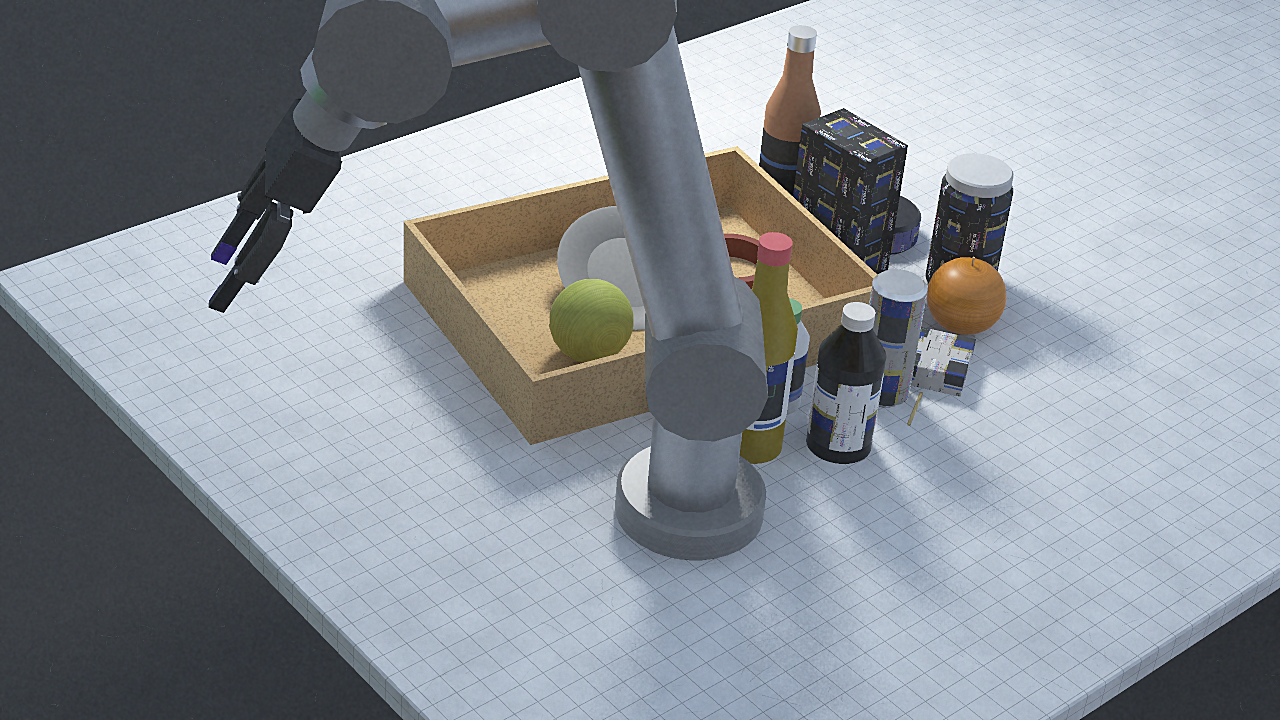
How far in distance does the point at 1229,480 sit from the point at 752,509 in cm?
48.5

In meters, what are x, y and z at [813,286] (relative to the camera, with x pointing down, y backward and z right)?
(-0.078, -2.228, 0.184)

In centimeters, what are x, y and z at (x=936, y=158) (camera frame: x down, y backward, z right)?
(-23.8, -247.3, 35.0)

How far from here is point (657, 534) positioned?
185.3 cm

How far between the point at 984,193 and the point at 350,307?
0.660m

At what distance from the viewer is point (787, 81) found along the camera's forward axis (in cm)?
222.9

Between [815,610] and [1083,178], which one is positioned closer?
[815,610]

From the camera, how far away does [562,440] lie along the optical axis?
199.3 centimetres

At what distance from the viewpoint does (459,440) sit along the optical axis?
1.983m

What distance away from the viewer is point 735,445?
1844 mm

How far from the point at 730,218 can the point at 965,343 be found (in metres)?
0.338

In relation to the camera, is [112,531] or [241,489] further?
[112,531]

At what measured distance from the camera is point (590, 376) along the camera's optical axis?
6.472 feet

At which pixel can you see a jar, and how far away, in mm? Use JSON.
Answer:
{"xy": [971, 211], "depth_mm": 2161}

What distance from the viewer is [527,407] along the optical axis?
1968 millimetres

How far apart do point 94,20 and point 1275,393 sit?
9.343 feet

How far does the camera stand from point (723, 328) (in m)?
1.757

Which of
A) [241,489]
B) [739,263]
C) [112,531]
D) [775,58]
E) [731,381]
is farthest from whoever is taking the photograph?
[112,531]
